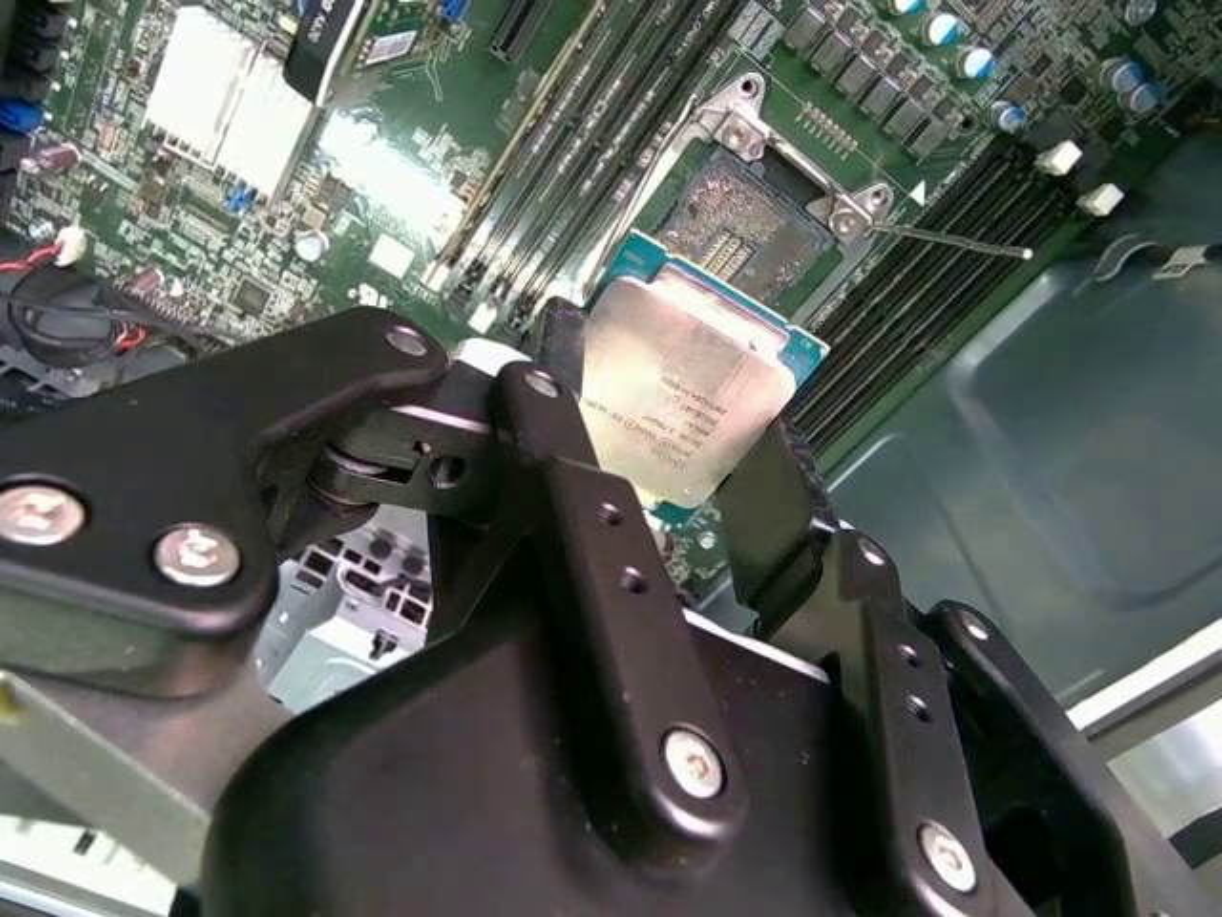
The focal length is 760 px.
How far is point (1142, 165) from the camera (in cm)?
23.9
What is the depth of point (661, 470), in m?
0.162
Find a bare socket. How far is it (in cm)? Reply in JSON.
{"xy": [753, 211], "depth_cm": 25.2}
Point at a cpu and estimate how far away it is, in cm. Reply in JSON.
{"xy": [690, 392], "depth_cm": 15.2}
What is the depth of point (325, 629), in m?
0.256
